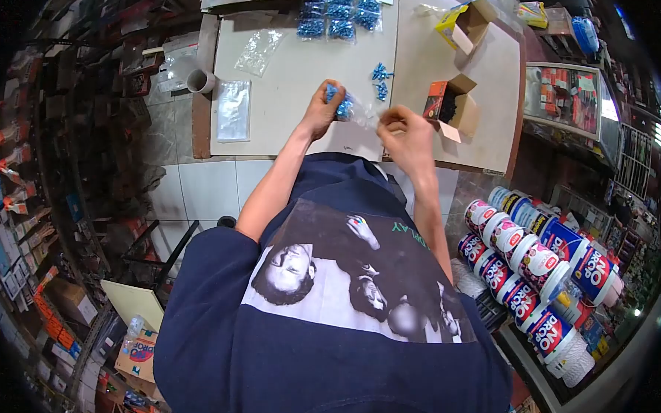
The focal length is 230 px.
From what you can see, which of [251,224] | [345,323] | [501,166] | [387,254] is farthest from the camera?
[501,166]

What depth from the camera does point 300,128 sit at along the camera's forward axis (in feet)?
1.358

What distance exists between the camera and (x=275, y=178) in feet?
1.287

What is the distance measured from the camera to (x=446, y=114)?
1.852 ft

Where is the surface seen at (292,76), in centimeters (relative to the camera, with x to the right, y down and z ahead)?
(-9.5, -32.4, 49.5)

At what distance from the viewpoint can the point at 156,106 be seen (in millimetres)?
999

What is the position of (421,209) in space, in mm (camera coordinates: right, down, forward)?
(136, 4, 324)

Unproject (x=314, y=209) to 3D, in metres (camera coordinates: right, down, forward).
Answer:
(-0.022, 0.004, 0.312)

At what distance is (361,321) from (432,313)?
3.42 inches

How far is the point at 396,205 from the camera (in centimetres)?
36.3

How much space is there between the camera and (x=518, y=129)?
2.229 ft

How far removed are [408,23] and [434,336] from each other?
0.722 m

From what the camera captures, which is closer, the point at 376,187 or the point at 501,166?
the point at 376,187

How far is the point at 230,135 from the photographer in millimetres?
517

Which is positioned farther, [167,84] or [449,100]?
[167,84]

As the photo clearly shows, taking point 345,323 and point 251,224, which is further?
point 251,224

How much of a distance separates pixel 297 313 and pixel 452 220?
2.038m

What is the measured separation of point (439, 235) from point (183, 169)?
4.776 ft

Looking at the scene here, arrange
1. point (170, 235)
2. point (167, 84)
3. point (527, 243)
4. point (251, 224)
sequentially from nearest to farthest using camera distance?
point (251, 224) → point (167, 84) → point (527, 243) → point (170, 235)

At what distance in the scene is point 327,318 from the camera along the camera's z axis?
16.9 cm

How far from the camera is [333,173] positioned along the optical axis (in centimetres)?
47.4

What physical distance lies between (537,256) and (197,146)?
187.9 cm

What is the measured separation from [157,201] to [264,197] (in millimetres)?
1386
